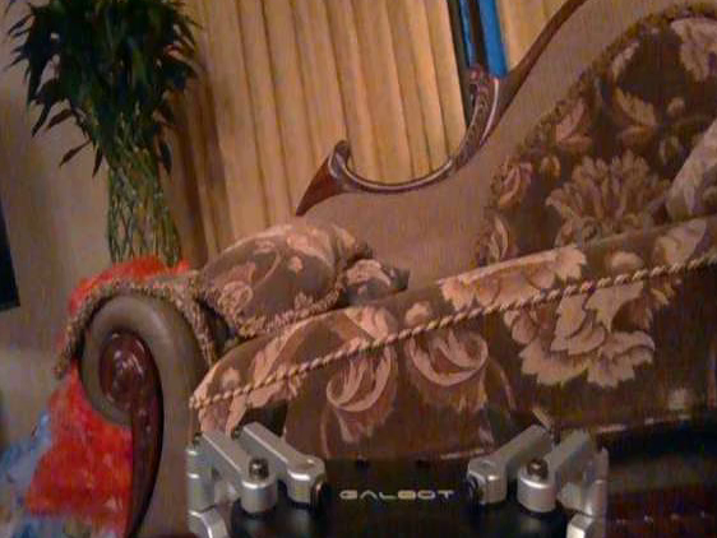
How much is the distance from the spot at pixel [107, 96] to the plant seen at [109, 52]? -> Straight line: 0.14 m.
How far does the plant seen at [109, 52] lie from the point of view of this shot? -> Close to 1.79 m.
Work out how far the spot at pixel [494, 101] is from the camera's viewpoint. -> Approximately 1.60 m.
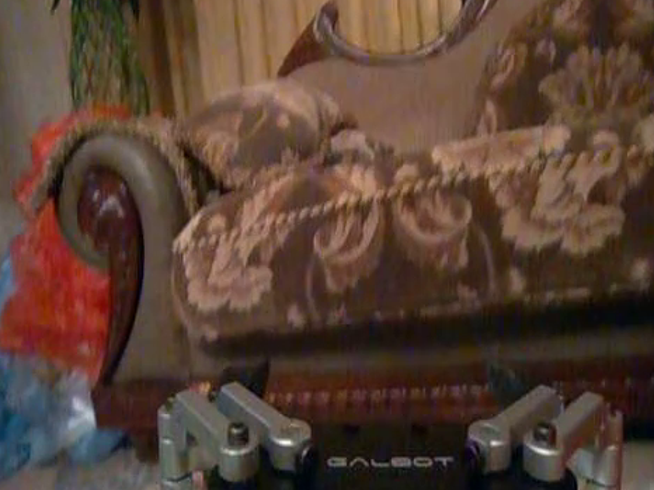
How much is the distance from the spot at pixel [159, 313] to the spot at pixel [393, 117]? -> Straight line: 0.97 m.
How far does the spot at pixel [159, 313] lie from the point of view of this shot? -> Close to 1.04 m.
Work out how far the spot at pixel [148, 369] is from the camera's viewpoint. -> Approximately 1.08 m.
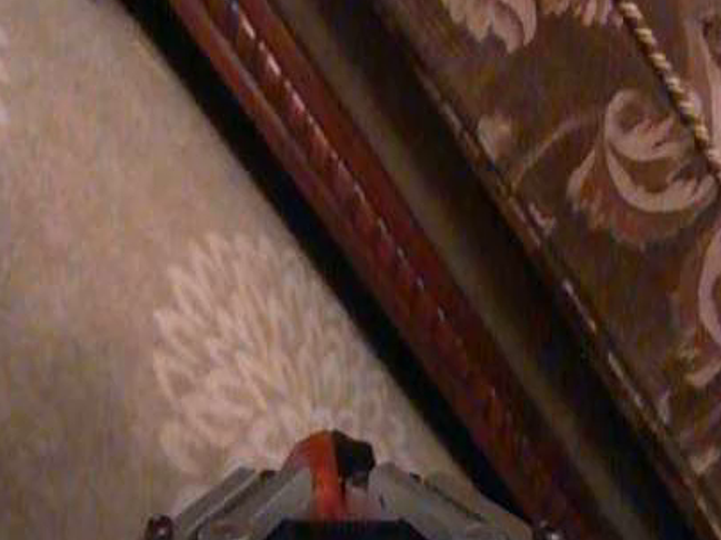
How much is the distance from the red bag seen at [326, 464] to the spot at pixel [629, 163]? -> Straight line: 0.49 m.
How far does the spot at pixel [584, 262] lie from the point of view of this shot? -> Close to 0.61 m.
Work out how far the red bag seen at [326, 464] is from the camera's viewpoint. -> Approximately 0.18 m.
